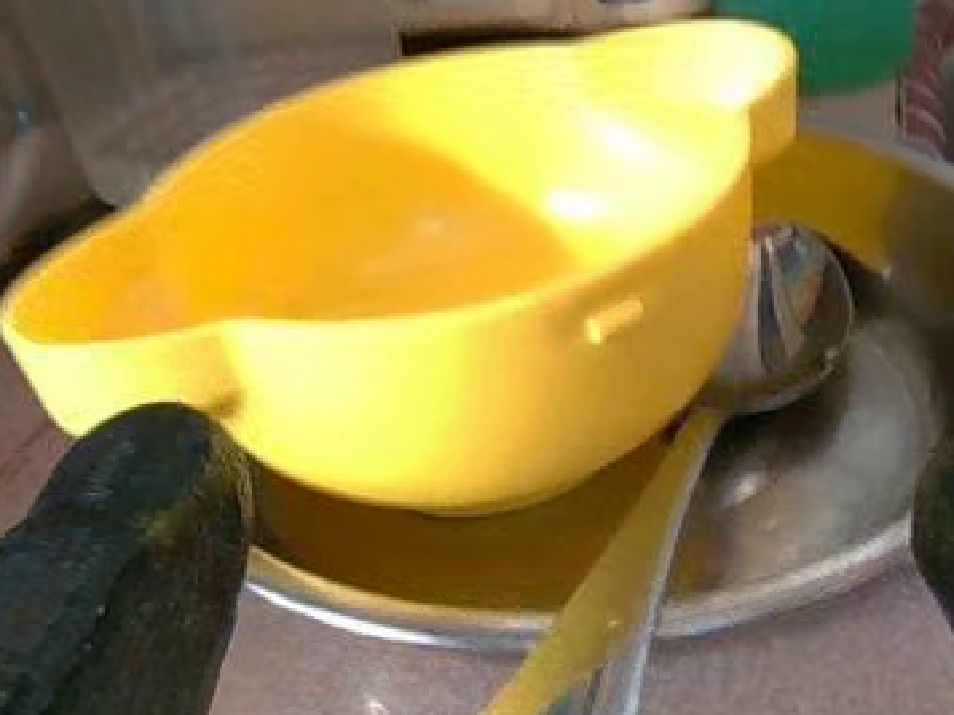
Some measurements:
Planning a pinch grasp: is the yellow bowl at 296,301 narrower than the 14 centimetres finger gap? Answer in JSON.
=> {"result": true}
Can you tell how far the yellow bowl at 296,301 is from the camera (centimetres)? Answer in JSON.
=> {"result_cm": 21.4}
